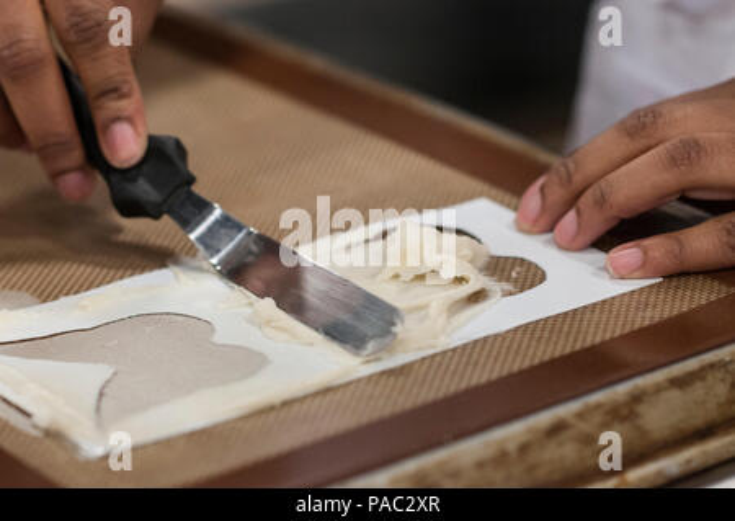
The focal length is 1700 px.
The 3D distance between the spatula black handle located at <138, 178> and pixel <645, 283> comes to 16.2 centimeters.
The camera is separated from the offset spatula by 53.0 centimeters.
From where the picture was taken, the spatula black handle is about 53.8 centimeters away.
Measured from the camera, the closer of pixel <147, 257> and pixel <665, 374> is pixel <665, 374>.
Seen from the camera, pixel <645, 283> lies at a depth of 51.7 centimeters.
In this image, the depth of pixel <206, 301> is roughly 51.3 centimeters.
